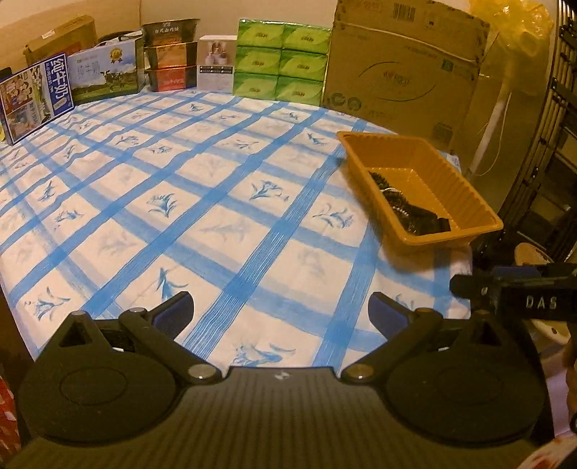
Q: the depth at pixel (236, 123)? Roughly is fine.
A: Around 23 inches.
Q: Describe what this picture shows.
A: A black gripper is held in front of a table with a checked, leaf-patterned cloth, with a bin holding a dark object on the right and various boxes along the back.
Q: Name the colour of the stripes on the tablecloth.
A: Light blue
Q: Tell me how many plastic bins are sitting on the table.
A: There is one plastic bin on the table.
